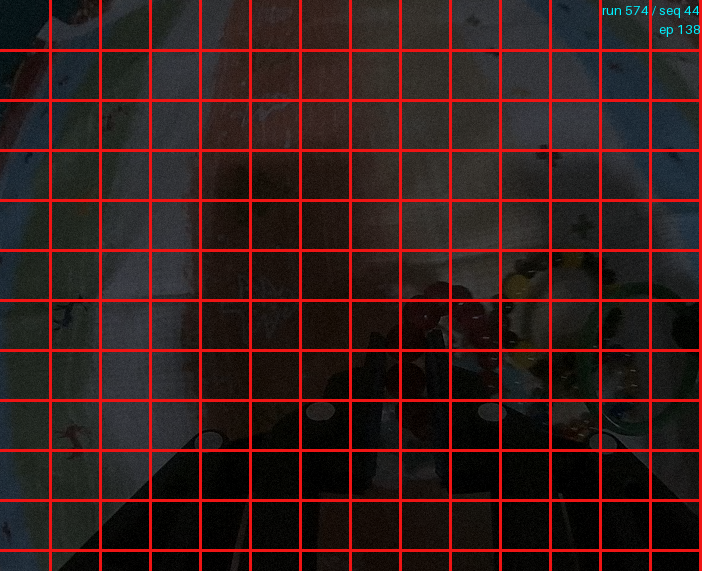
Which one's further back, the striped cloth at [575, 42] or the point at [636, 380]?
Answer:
The striped cloth at [575, 42].
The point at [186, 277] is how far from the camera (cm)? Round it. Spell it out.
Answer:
Eighteen centimetres.
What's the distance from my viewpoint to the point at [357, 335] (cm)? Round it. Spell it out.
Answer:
Seventeen centimetres.
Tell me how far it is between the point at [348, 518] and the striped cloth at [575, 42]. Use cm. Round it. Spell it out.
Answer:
Forty-two centimetres.
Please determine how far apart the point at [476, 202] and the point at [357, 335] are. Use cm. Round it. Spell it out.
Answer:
Ten centimetres.
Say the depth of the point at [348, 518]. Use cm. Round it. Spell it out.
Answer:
Fourteen centimetres.
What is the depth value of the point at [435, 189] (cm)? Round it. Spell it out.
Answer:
Twenty centimetres.
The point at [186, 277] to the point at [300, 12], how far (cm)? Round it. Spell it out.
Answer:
Twenty-five centimetres.
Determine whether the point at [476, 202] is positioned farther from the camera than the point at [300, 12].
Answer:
Nope.
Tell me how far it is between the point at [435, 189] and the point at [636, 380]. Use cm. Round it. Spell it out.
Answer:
Sixteen centimetres.
